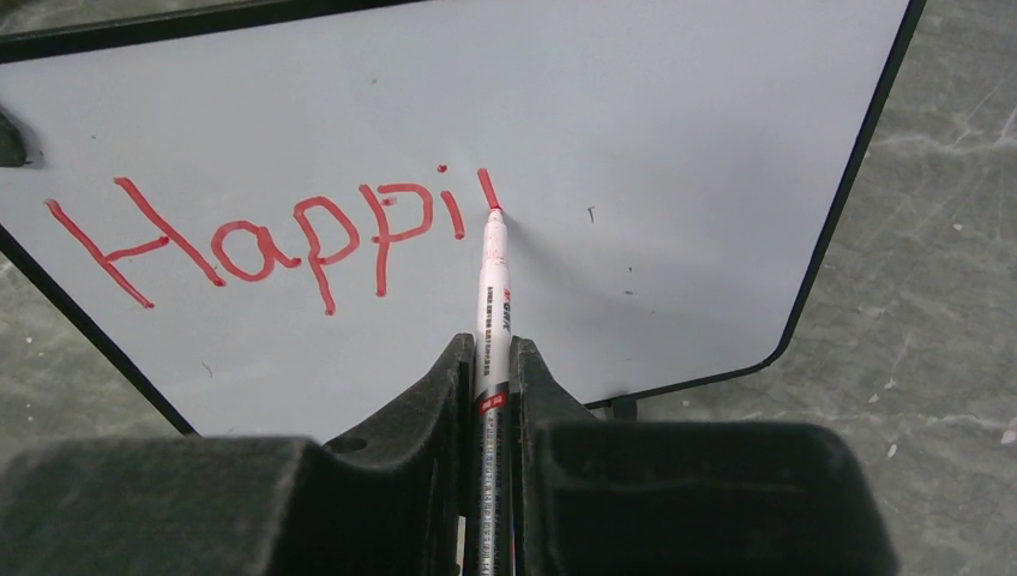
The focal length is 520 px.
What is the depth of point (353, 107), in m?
0.15
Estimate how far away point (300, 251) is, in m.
0.18
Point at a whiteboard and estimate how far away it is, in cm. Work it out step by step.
Location: (655, 119)
Edges: (43, 267), (850, 153)
Apparent span = √((850 - 43)² + (267 - 153)²) = 815 px
Real span ≈ 28.8 cm
Depth = focal length · real span / apparent span = 520 · 28.8 / 815 = 18.4 cm
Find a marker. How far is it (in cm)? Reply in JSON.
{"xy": [488, 539], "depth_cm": 9.8}
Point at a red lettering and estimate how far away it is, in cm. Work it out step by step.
Location: (319, 261)
Edges: (307, 260), (357, 245)
Apparent span = √((357 - 307)² + (260 - 245)²) = 52 px
Real span ≈ 1.9 cm
Depth = focal length · real span / apparent span = 520 · 1.9 / 52 = 19.0 cm
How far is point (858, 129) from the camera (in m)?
0.19
